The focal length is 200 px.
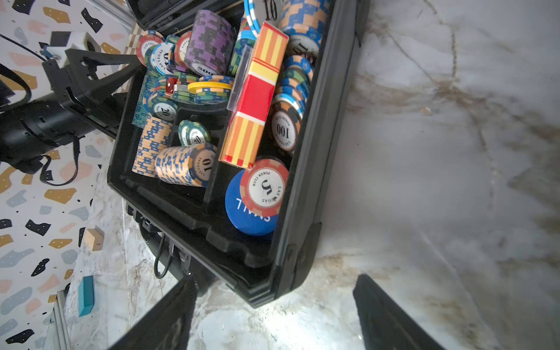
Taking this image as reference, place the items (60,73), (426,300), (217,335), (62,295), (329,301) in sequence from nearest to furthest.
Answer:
(426,300) < (329,301) < (217,335) < (60,73) < (62,295)

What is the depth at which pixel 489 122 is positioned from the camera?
10.3 cm

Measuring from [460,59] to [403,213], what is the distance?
0.296 feet

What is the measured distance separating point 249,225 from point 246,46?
0.131 m

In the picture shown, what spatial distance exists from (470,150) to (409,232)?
52 millimetres

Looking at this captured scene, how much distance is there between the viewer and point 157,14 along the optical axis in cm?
23.7

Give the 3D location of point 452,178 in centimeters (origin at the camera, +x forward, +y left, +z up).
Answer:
(10.8, -9.7, -0.2)

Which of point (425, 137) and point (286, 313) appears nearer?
point (425, 137)

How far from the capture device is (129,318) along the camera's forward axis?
288 millimetres

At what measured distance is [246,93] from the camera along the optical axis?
0.428ft

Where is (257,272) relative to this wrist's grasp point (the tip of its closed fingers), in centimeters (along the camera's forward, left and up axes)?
(2.7, 1.2, -0.7)

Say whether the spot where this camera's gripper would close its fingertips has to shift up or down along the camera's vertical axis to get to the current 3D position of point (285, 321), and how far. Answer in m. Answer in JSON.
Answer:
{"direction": "down", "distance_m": 0.054}

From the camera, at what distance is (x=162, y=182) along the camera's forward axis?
248mm

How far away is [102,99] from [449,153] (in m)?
0.363

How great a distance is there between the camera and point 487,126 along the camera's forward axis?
0.338 ft

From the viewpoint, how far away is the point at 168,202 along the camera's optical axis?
0.198 meters

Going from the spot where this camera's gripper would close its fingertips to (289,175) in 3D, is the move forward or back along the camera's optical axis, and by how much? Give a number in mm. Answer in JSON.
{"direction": "forward", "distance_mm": 18}

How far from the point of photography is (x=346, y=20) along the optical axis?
0.118 meters

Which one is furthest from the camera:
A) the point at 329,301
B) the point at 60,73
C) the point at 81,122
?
the point at 81,122

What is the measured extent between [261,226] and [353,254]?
66 mm

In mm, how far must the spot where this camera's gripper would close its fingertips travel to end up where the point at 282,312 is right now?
76

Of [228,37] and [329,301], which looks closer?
[329,301]

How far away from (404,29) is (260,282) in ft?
0.593

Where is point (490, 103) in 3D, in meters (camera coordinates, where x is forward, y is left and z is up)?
(0.104, -0.114, 0.035)

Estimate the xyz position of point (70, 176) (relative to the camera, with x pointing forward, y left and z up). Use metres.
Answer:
(0.519, 0.544, -0.008)

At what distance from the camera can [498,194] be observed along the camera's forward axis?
97 millimetres

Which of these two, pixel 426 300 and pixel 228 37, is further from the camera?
pixel 228 37
